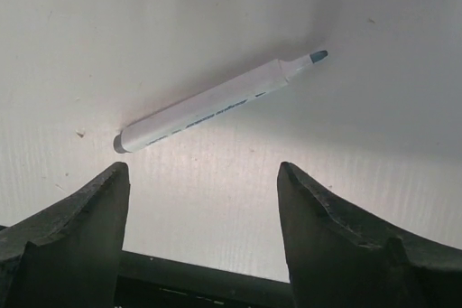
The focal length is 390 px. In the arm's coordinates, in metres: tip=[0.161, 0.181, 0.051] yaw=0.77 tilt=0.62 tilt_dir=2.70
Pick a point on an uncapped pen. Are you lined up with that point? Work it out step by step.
Uncapped pen: pixel (210, 101)
Going straight down, the gripper lands at: (226, 130)
Gap right in the image ≈ -0.007 m
Gap up in the image ≈ 0.016 m
Image right, in the arm's axes = (cos(yaw), sin(yaw)) = (cos(0.77), sin(0.77)) = (0.718, 0.696)
Image up, in the arm's axes = (-sin(yaw), cos(yaw)) = (-0.696, 0.718)
Move = gap right * image right + gap up * image up = -0.007 * (0.718, 0.696) + 0.016 * (-0.696, 0.718) = (-0.016, 0.007) m
Goal = tip + move = (0.161, 0.181) + (-0.016, 0.007) = (0.145, 0.188) m
Distance to move = sqrt((-0.016)^2 + 0.007^2) = 0.017 m
Lined up (within 0.02 m)? 0.017 < 0.02, so yes
